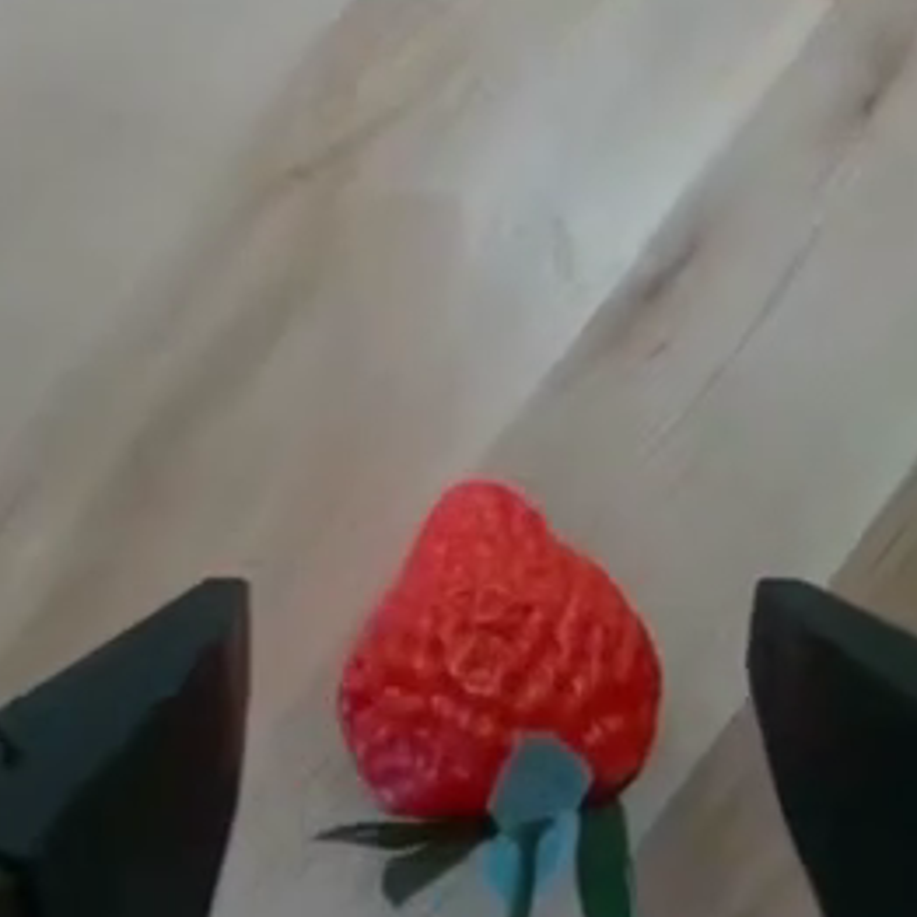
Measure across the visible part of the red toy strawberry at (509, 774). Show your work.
Physical size ~ 2.8 cm
Endpoints: (353, 756), (621, 787)
Size in the image = sqrt((621 - 353)**2 + (787 - 756)**2) = 270 px
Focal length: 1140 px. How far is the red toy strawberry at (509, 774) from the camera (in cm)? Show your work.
Distance = focal length * physical size / size in the image = 1140 * 2.8 / 270 = 11.8 cm
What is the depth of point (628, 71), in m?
0.14
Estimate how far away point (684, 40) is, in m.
0.14
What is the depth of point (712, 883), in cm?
13.9
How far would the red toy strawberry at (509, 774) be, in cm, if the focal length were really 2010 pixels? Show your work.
Distance = focal length * physical size / size in the image = 2010 * 2.8 / 270 = 20.8 cm
